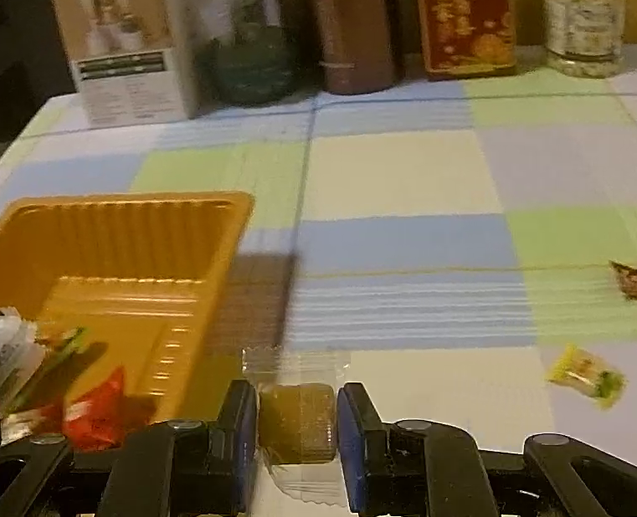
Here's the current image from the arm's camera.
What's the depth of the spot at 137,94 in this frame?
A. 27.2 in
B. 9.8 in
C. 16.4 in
A.

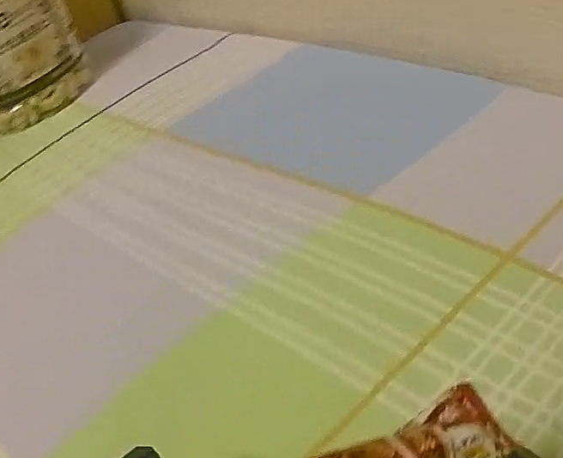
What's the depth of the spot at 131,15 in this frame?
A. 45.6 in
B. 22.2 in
B.

